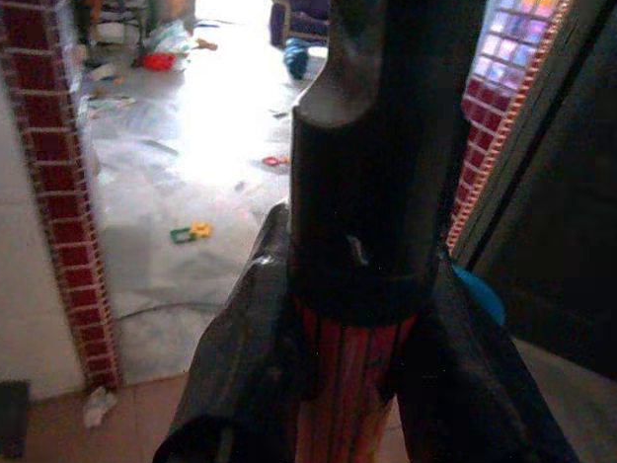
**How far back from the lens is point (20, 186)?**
58.5 cm

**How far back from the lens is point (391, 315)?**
6.2 cm

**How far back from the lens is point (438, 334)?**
6.1 cm

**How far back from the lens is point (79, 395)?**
88.1 cm

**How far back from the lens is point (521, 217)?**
104.6 cm

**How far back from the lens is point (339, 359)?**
6.7 cm

